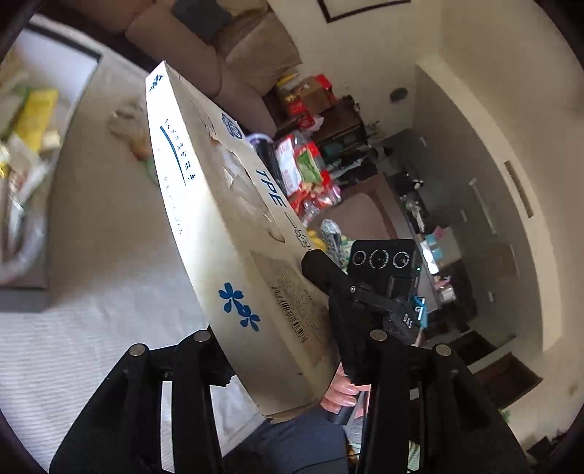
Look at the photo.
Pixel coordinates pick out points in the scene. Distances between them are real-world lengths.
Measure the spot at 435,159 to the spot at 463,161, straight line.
895 millimeters

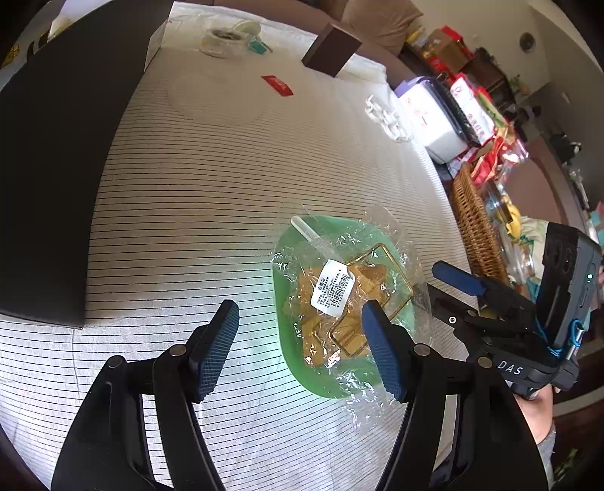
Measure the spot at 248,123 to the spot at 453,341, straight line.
366 millimeters

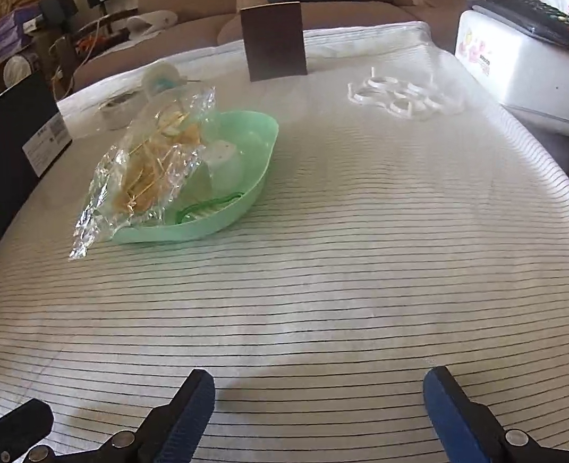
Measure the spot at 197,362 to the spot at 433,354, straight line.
99 millimeters

